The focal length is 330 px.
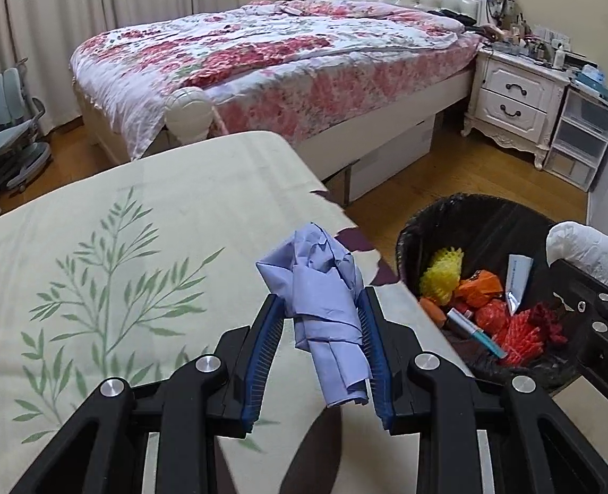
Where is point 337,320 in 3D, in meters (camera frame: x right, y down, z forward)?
(0.010, 0.023, 0.100)

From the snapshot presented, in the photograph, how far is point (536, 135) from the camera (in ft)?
4.418

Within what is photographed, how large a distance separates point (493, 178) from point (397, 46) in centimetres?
84.3

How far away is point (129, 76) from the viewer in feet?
2.266

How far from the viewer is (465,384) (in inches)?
2.59

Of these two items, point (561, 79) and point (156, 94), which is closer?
point (156, 94)

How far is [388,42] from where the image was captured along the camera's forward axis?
93.9 centimetres

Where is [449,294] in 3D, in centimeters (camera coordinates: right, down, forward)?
(18.1, 6.1, 37.6)

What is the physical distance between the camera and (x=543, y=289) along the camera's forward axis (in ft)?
1.129

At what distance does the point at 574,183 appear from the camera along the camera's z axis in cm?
133.8

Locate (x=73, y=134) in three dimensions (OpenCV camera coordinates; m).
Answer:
(-1.891, -0.860, 2.039)

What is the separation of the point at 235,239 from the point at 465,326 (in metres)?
0.283

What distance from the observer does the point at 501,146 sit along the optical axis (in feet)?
5.092

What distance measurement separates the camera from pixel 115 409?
58 millimetres

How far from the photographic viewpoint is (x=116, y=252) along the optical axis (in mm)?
243

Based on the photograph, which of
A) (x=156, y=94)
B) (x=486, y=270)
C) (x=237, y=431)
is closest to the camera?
(x=237, y=431)

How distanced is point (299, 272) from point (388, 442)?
0.109 m

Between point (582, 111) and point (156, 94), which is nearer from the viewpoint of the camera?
point (156, 94)

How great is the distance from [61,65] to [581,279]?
3.007 meters

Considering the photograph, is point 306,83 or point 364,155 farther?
point 364,155

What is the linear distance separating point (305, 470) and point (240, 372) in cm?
10.1

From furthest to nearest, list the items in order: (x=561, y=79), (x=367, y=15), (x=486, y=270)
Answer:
(x=367, y=15) > (x=561, y=79) > (x=486, y=270)

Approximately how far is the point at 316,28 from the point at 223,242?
1079 mm
